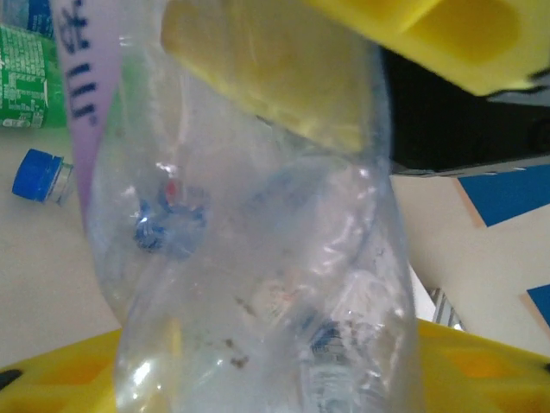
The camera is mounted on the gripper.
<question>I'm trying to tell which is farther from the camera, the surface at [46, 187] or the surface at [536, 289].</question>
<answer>the surface at [536, 289]</answer>
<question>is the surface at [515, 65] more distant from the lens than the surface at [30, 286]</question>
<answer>no</answer>
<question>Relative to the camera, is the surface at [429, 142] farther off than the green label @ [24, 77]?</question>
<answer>no</answer>
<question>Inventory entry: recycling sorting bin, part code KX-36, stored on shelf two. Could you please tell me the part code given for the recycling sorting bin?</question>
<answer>The part code for the recycling sorting bin is KX-36.</answer>
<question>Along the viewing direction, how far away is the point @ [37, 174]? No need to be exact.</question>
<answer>about 20 cm</answer>
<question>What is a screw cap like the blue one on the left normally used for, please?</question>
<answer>Closing a bottle</answer>
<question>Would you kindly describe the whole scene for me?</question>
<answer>A crumpled, clear plastic item fills the middle of the view, with yellow gripper parts around the edges. Behind it is a pale surface with a green item at the upper left and a blue cap on the left. A black object and some blue patches can be seen on the right.</answer>
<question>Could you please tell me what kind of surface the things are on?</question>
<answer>A plain, pale, off-white surface</answer>
